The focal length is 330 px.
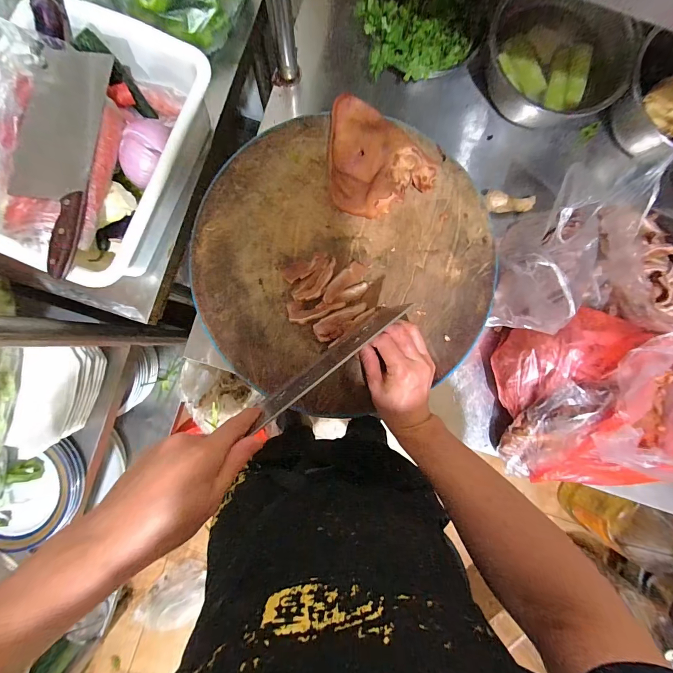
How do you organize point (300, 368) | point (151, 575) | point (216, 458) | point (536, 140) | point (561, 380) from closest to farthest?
point (216, 458)
point (300, 368)
point (561, 380)
point (536, 140)
point (151, 575)

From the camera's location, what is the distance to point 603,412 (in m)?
0.473

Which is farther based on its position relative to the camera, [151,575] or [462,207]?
[151,575]

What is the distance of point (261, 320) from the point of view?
455 mm

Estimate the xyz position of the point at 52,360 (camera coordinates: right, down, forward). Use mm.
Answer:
(-616, 52, 721)

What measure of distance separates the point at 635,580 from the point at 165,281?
1.873m

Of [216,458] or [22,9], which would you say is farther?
[22,9]

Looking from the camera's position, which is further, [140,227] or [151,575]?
[151,575]

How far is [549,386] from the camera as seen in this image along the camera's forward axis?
524 mm

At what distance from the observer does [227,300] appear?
452 mm

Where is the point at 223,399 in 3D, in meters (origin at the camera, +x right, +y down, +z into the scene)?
(-0.382, 0.213, 1.126)

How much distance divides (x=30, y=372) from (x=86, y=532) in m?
0.629

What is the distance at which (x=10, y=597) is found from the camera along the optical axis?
0.212 m

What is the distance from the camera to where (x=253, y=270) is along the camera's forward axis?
0.458 m

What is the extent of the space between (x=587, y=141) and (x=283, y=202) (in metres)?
0.629

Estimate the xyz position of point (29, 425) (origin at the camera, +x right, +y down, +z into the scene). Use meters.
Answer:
(-0.642, 0.185, 0.694)

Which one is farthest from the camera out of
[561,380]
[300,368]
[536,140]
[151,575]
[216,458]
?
[151,575]

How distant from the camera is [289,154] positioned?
0.462 metres

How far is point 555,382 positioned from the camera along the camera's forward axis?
1.707 ft

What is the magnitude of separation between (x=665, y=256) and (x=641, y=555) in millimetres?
1071

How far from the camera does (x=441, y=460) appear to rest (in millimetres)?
377

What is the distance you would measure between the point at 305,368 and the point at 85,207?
0.381m

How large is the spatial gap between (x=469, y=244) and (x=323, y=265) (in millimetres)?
208
